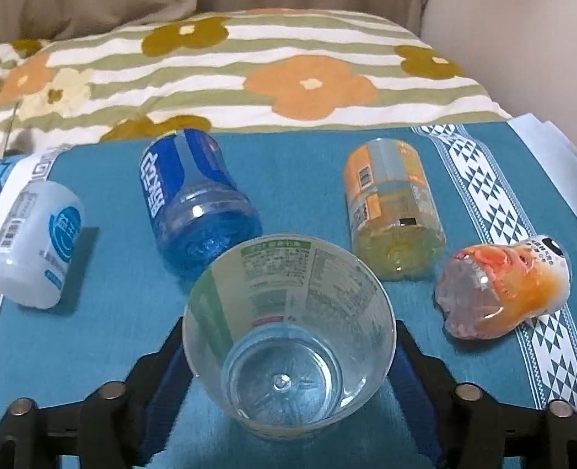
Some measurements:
the point at (545, 397)/the point at (121, 184) farther from lens: the point at (121, 184)
depth to the point at (248, 312): 5 inches
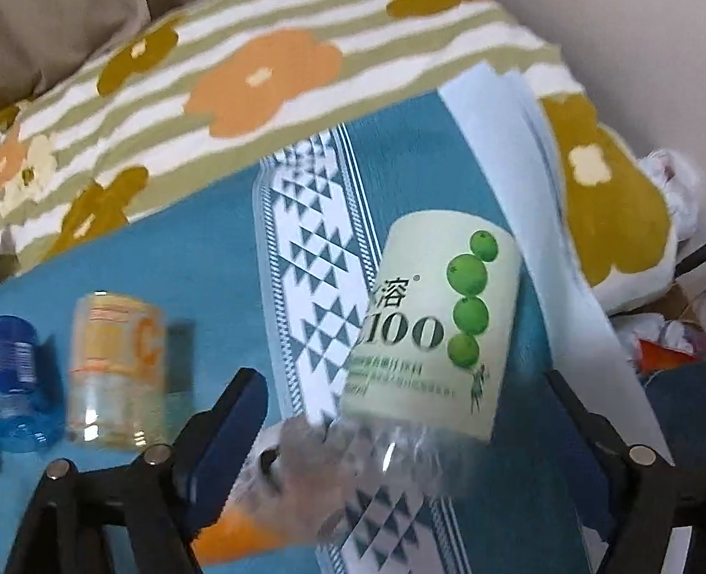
the point at (319, 52)/the point at (480, 119) farther from lens: the point at (319, 52)
depth to the point at (274, 188): 10 inches
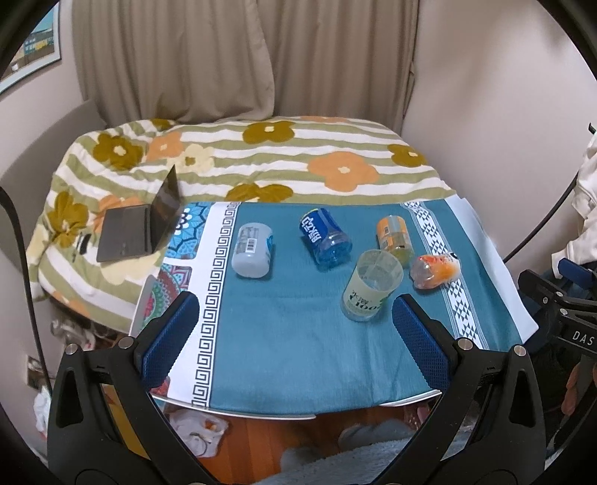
the point at (414, 188)/the point at (271, 137) farther from lens: the point at (271, 137)
depth to the point at (183, 109): 50 inches
